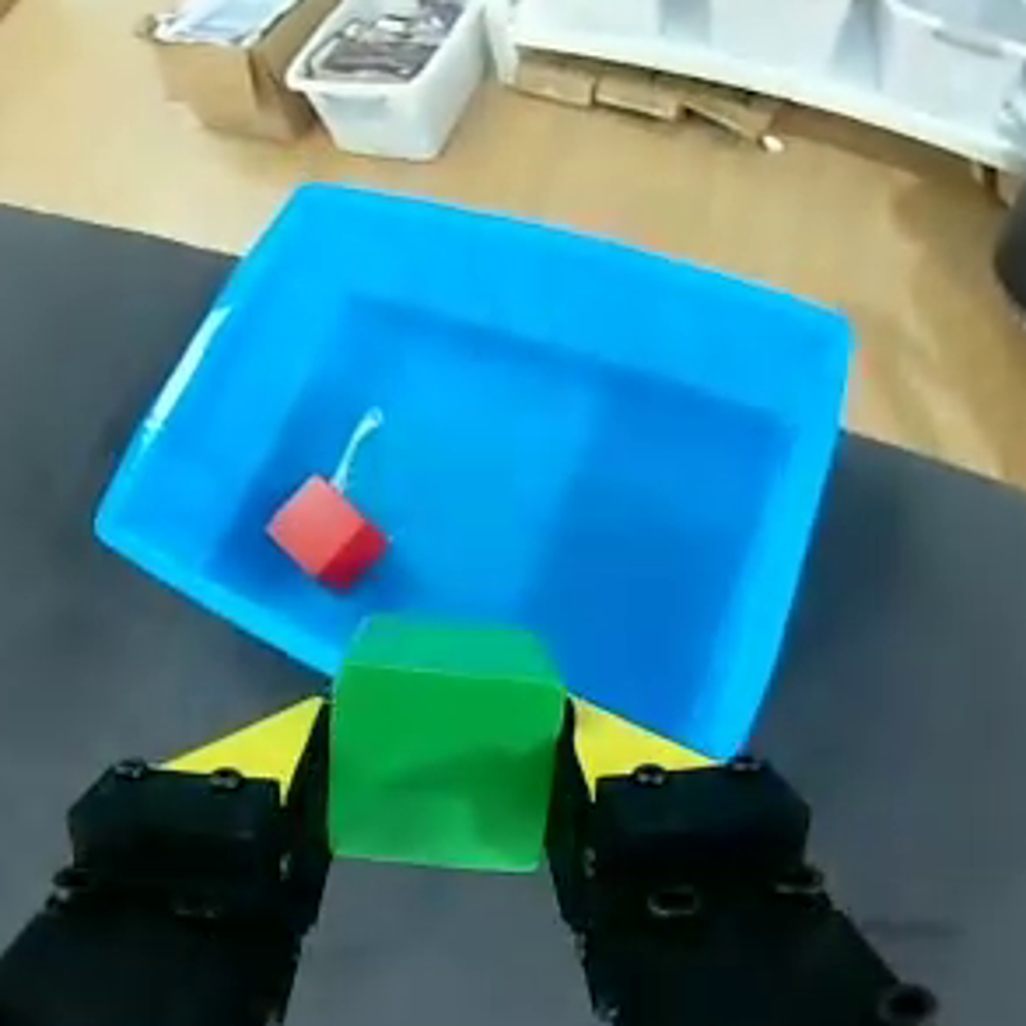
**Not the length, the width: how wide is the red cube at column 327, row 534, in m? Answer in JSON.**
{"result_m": 0.040}

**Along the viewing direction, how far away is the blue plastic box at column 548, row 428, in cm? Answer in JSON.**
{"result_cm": 30.0}

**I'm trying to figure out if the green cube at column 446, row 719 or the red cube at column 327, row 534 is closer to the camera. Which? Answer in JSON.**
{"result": "green cube"}

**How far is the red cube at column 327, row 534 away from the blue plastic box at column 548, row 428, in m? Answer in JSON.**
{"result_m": 0.098}

